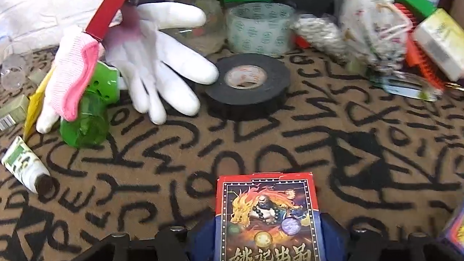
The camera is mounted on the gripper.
closest between the patterned tape roll near (257,28) and the black tape roll near (249,90): The black tape roll
the black tape roll near (249,90) width: 67mm
the white glove near (147,57) camera range: 219mm
